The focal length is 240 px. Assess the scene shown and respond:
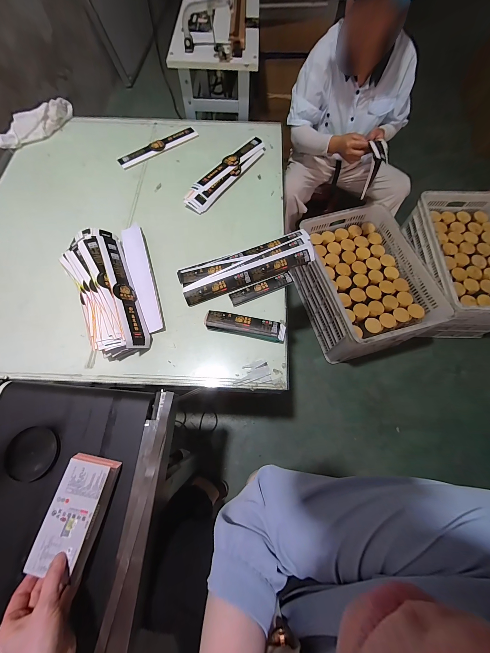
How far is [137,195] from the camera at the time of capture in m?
0.784

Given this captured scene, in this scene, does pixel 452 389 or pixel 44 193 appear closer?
pixel 44 193

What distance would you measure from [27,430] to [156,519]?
0.946 feet

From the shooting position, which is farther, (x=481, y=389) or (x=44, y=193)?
(x=481, y=389)

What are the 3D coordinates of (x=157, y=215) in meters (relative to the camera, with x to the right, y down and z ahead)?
(-0.271, -0.343, 0.748)

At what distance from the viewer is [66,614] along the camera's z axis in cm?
35.5

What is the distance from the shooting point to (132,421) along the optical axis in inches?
18.32

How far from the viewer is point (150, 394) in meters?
0.489

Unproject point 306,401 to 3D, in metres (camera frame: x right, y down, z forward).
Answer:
(0.281, 0.345, 1.108)

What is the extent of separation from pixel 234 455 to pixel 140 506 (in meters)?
0.685

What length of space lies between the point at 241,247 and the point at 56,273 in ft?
1.752

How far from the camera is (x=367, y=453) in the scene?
102.4cm

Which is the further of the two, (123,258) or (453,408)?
(453,408)

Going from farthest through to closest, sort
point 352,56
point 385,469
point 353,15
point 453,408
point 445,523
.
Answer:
point 453,408 → point 385,469 → point 352,56 → point 353,15 → point 445,523

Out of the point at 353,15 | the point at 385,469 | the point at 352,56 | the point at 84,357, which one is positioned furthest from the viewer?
the point at 385,469

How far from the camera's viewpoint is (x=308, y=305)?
122.6cm

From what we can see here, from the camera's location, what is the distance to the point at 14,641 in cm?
29.8

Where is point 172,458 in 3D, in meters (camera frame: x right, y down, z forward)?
(-0.213, 0.390, 0.712)

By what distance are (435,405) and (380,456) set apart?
38.1 centimetres

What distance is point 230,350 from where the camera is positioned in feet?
2.002

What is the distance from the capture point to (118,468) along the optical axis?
1.410ft

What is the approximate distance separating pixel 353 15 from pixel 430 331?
1.211m

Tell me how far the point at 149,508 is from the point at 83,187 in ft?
3.026
